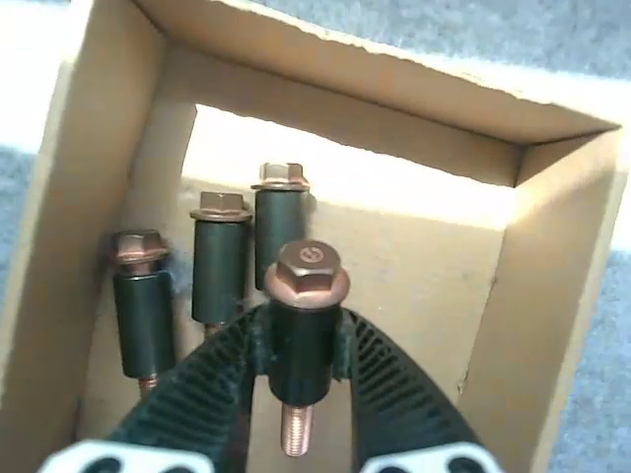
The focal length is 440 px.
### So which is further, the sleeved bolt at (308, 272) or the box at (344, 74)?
the box

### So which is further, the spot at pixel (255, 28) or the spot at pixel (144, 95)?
the spot at pixel (144, 95)

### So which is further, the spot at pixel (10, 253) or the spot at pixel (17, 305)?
the spot at pixel (10, 253)

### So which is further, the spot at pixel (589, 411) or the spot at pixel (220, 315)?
the spot at pixel (589, 411)

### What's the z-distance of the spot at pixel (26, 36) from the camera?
6.1 inches

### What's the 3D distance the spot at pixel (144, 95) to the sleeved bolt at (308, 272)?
3.7 inches

